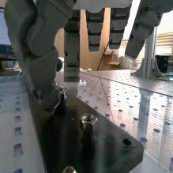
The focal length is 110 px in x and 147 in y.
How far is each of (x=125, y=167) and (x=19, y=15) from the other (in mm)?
96

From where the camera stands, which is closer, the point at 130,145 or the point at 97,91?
the point at 130,145

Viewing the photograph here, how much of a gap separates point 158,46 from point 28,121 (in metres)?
2.84

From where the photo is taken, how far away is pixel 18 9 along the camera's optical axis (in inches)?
2.49

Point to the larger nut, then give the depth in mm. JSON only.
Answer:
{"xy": [88, 119], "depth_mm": 88}

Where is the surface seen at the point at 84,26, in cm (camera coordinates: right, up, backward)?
(-6.5, 124.5, -296.3)

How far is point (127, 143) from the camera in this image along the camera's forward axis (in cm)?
8.9

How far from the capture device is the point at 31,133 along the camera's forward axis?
4.17 inches

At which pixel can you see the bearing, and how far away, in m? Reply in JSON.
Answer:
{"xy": [62, 91], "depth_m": 0.137}

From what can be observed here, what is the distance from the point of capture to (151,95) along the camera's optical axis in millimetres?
224

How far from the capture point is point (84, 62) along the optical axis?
309.3 centimetres

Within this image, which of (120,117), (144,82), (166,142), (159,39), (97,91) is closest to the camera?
(166,142)

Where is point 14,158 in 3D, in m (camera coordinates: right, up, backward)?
(-0.053, -0.040, -0.080)

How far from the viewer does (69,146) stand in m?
0.08

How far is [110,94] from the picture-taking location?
0.22 metres

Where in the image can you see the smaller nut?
(69, 171)

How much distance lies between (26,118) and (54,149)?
0.07 meters

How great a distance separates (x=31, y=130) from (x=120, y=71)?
58.7cm

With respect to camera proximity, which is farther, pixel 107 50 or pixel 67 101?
pixel 107 50

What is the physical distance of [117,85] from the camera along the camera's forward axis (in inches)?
11.64
